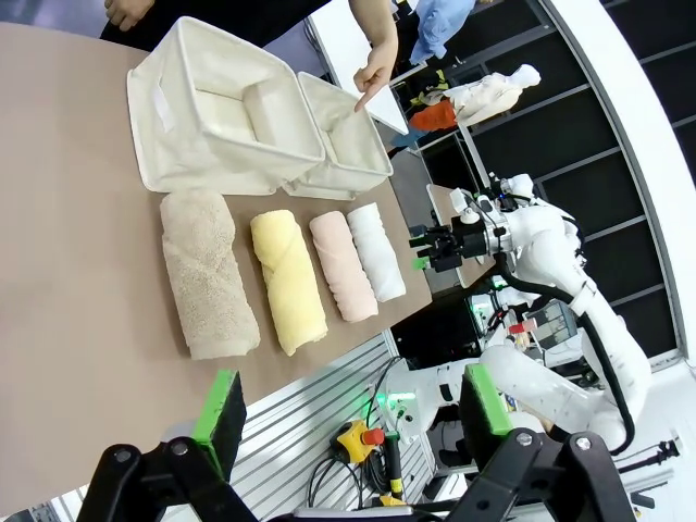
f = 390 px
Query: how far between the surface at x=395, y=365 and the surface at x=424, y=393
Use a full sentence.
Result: distance from the surface at x=395, y=365 to the surface at x=424, y=393 is roughly 5.4 inches
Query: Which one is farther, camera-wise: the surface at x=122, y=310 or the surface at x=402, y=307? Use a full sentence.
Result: Of the pair the surface at x=122, y=310 and the surface at x=402, y=307, the one farther out is the surface at x=402, y=307.
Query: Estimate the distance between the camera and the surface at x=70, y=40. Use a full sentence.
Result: In this image, the depth of the surface at x=70, y=40 is roughly 15.9 inches.
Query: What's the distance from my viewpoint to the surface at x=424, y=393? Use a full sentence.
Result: Along the camera's viewing axis, the surface at x=424, y=393 is 40.2 inches out.
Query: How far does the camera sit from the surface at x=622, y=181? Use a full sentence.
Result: The surface at x=622, y=181 appears at a camera distance of 139.4 inches.
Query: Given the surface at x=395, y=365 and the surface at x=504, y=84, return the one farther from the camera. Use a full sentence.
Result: From the camera's viewpoint, the farther of the surface at x=395, y=365 and the surface at x=504, y=84 is the surface at x=504, y=84.
